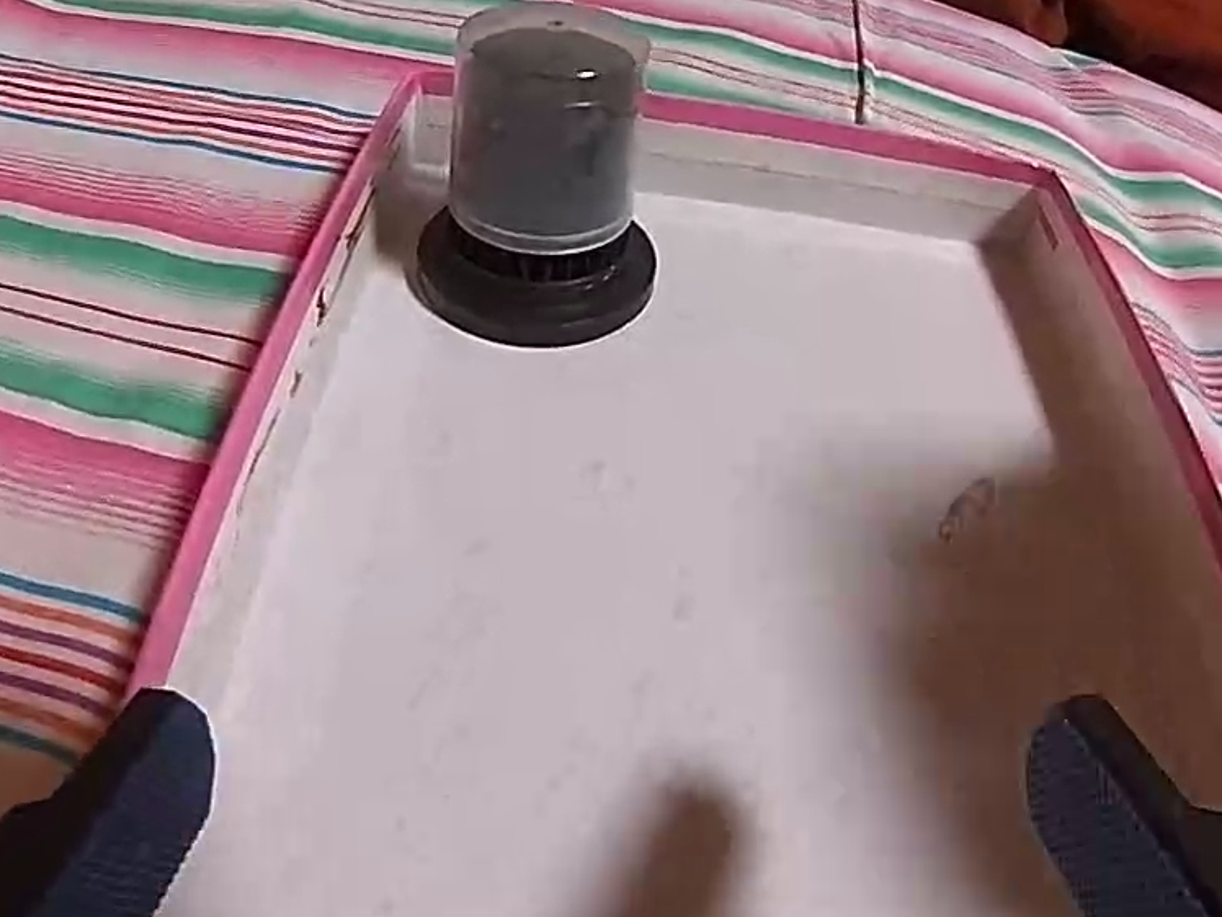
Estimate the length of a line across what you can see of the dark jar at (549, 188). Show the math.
Physical size ≈ 7.8 cm
Edge pixels: (515, 346), (588, 12)
Apparent size = √((588 - 515)² + (346 - 12)²) = 342 px
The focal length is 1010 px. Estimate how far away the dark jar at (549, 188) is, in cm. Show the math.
Distance = focal length · physical size / apparent size = 1010 · 7.8 / 342 = 23.0 cm
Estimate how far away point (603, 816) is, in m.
0.15
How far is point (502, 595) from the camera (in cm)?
18.1
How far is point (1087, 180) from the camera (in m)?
0.34
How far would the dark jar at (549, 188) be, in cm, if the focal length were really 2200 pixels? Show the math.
Distance = focal length · physical size / apparent size = 2200 · 7.8 / 342 = 50.2 cm
